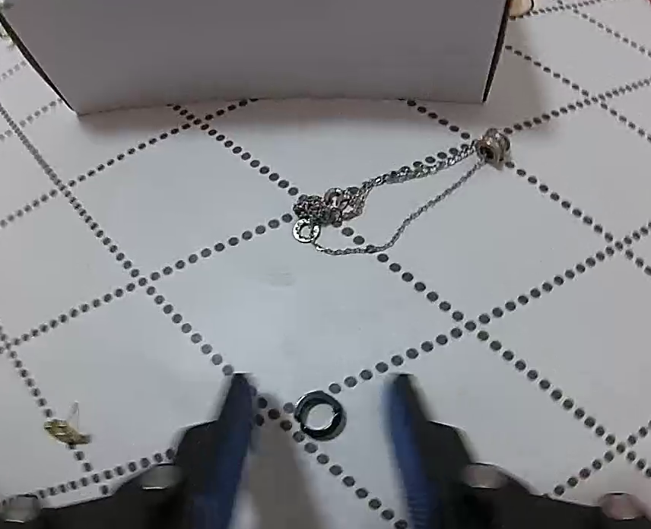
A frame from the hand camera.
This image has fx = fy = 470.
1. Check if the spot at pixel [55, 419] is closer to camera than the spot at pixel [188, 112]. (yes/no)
yes
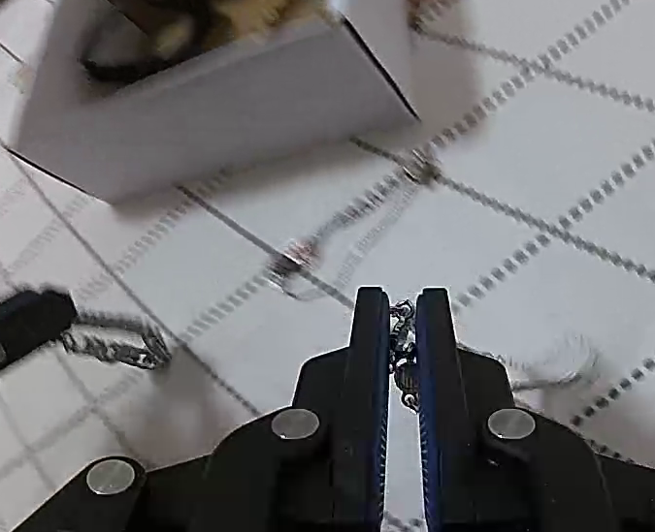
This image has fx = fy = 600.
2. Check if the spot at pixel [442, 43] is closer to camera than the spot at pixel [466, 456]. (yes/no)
no
